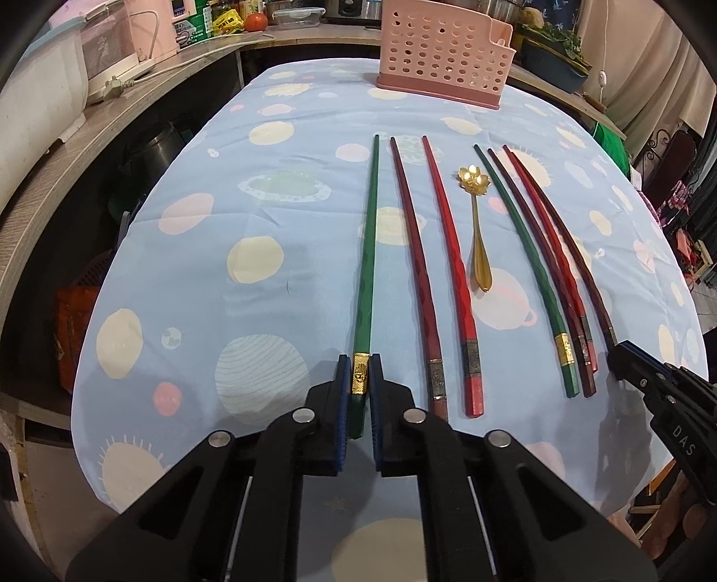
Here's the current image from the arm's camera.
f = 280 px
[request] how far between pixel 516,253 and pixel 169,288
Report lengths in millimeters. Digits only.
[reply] 230
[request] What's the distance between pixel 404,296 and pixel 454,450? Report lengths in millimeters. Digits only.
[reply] 97
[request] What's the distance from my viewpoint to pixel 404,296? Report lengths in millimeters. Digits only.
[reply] 148
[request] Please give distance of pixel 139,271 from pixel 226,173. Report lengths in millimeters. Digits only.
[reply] 106
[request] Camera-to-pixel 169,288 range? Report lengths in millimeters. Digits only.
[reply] 143
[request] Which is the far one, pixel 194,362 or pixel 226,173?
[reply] pixel 226,173
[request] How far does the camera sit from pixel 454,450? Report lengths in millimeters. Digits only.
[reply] 58
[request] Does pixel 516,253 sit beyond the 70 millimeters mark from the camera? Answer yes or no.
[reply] yes
